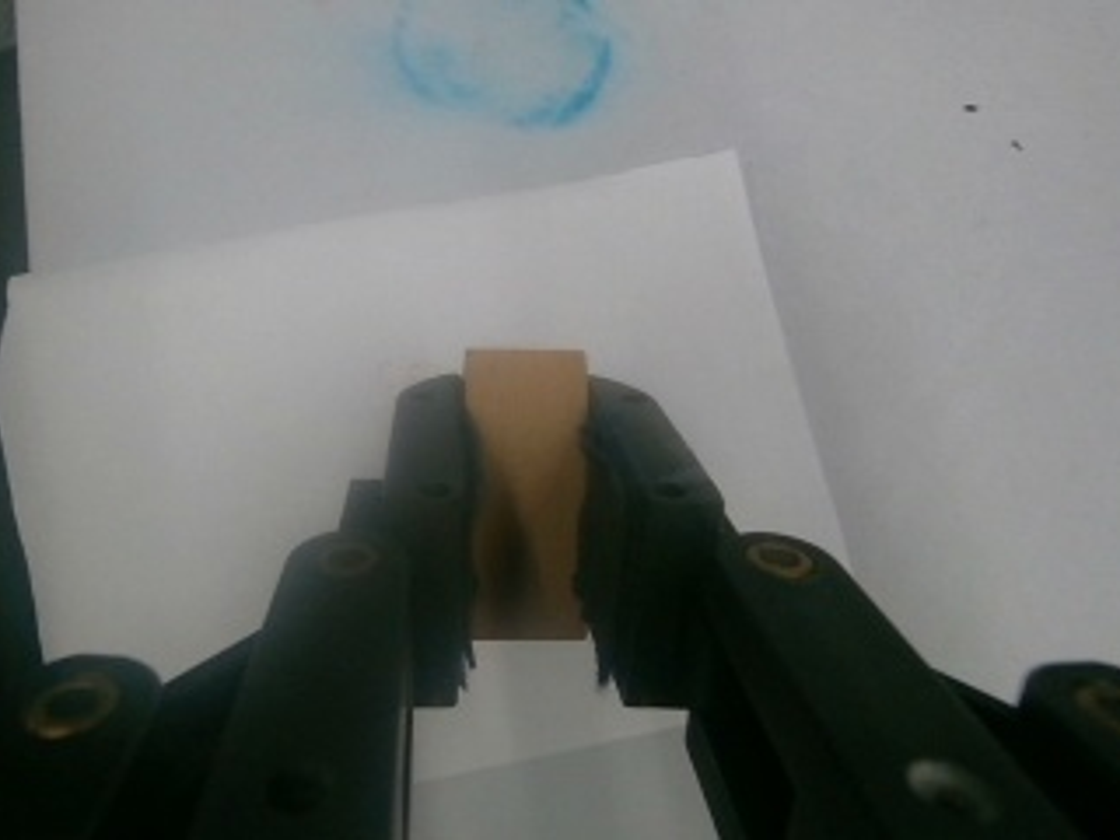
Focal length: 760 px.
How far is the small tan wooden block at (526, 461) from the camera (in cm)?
9.8
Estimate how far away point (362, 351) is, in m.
0.152
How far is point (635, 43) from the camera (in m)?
0.169
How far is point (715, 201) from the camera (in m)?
0.162
